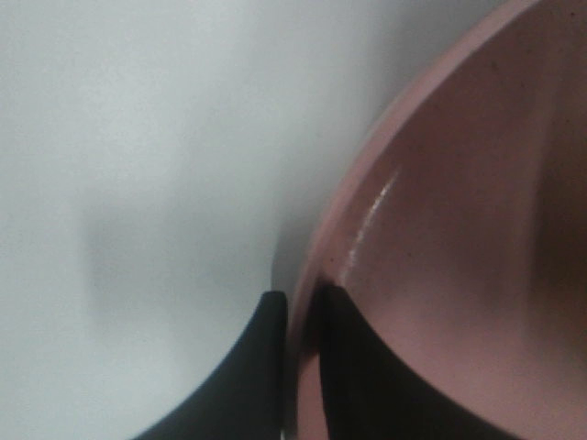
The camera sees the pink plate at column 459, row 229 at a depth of 4.6 inches.
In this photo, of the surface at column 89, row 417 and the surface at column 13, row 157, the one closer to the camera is the surface at column 13, row 157.
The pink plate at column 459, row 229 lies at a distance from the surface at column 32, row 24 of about 4.3 inches.
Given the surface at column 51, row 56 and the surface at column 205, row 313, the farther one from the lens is the surface at column 205, row 313.
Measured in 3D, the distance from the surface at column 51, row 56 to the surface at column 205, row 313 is 2.8 inches.
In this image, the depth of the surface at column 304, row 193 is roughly 4.5 inches.
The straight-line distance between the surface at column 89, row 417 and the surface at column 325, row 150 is 4.0 inches.
